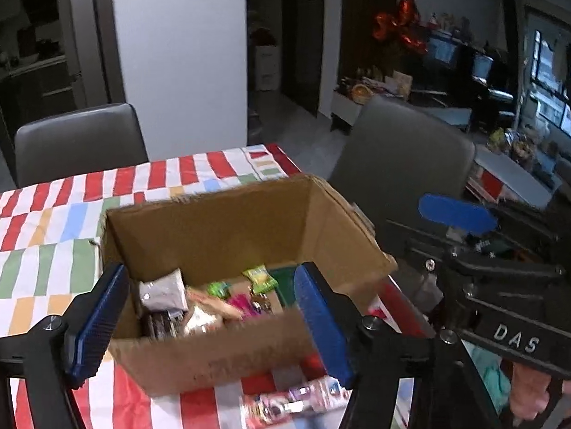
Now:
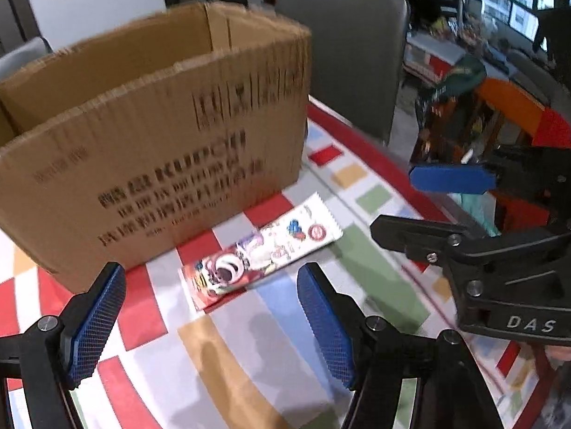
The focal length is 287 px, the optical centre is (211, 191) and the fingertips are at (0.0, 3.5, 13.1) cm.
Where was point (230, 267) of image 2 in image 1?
[281, 406]
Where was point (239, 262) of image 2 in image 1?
[287, 404]
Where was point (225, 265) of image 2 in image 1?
[277, 404]
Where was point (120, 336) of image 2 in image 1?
out of view
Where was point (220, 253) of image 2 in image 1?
[275, 393]
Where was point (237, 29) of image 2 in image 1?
[335, 222]
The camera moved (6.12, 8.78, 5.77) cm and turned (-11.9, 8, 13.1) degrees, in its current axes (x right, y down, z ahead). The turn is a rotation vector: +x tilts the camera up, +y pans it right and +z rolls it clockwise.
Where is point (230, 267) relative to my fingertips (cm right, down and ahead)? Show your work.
Same point in image 1: (281, 406)
Lens distortion: too large to triangulate
Estimated depth ~ 20.7 cm
Right of the camera ~ 1.5 cm
Down from the camera ~ 5.6 cm
From the fingertips = (right, down, depth) - fingertips = (1.5, 5.6, 20.7) - (0.0, 3.5, 13.1) = (1.5, 2.1, 7.6) cm
Between the fingers? no
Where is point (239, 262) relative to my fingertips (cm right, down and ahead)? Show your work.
Same point in image 1: (287, 404)
Lens distortion: too large to triangulate
Estimated depth ~ 20.7 cm
Right of the camera = (x - centre x) * depth / focal length = (239 - 211) * 20.7 / 287 = 2.0 cm
Down from the camera = (y - centre y) * depth / focal length = (262 - 191) * 20.7 / 287 = 5.1 cm
From the fingertips = (right, down, depth) - fingertips = (2.0, 5.1, 20.7) - (0.0, 3.5, 13.1) = (2.0, 1.6, 7.6) cm
Between the fingers? no
